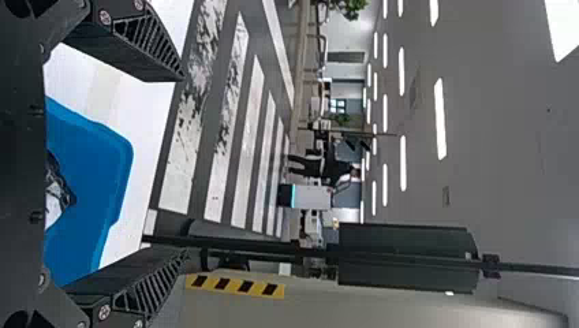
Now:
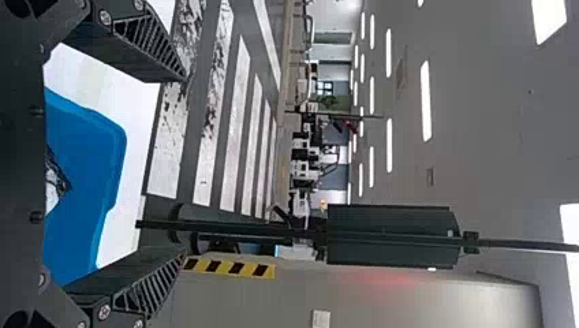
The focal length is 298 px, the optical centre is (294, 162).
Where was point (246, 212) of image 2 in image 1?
[257, 229]
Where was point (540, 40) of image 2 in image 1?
[558, 57]
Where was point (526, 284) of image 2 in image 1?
[553, 314]
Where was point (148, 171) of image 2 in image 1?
[159, 186]
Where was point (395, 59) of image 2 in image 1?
[408, 77]
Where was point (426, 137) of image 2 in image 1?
[441, 155]
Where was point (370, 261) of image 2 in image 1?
[383, 283]
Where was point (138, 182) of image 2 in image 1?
[145, 196]
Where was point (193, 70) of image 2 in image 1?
[208, 87]
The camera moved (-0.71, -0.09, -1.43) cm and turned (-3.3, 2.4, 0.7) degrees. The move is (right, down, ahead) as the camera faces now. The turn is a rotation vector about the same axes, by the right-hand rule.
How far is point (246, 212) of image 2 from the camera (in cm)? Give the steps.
Same point in image 1: (257, 229)
Lens distortion: small
With the camera's turn undone = (257, 229) rotated by (3.3, -2.4, -0.7) degrees = (245, 212)
Shift in x = 245 - 246 = -1 px, too small to triangulate
Depth ≈ 453.8 cm
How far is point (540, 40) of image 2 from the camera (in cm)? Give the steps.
Same point in image 1: (558, 57)
Lens distortion: small
With the camera's turn undone = (558, 57) rotated by (3.3, -2.4, -0.7) degrees = (541, 38)
Shift in y = 38 - 40 = -2 px, too small to triangulate
Depth ≈ 219.9 cm
